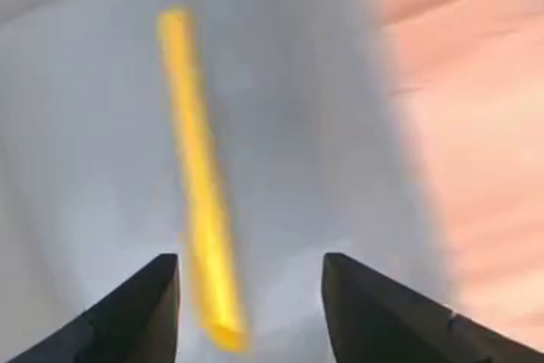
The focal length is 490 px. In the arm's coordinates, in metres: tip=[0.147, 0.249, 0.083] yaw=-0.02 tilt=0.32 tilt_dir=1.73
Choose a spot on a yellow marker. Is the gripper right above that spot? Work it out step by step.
Yellow marker: at (199, 226)
Going straight down, the gripper lands at: (249, 235)
Gap right in the picture ≈ -0.020 m
Gap up in the picture ≈ 0.004 m
Picture right, in the arm's axes = (cos(yaw), sin(yaw)) = (cos(-0.02), sin(-0.02)) = (1.000, -0.020)
Picture up, in the arm's axes = (-sin(yaw), cos(yaw)) = (0.020, 1.000)
Move = gap right · picture right + gap up · picture up = -0.020 · (1.000, -0.020) + 0.004 · (0.020, 1.000) = (-0.020, 0.004) m
New position = tip + move = (0.147, 0.249) + (-0.020, 0.004) = (0.127, 0.253) m
Distance to move = √((-0.020)² + 0.004²) = 0.02040 m
Lined up (within 0.02 m)? 0.02040 ≥ 0.02, so no
